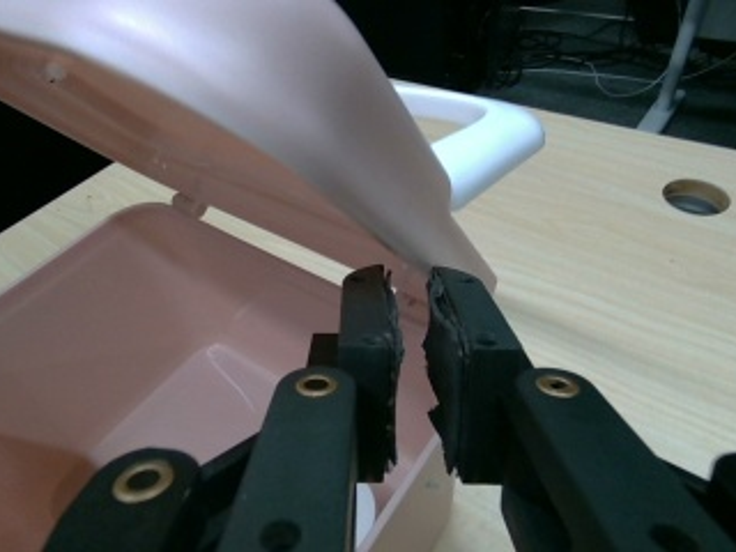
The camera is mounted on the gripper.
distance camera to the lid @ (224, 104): 7.0cm.
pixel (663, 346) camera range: 32.1cm.
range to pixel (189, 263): 29.8cm.
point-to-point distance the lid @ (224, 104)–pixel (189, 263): 24.4cm.
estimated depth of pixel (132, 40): 6.5cm.
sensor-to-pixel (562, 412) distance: 6.3cm.
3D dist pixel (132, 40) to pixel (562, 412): 7.4cm.
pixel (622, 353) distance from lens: 32.1cm.
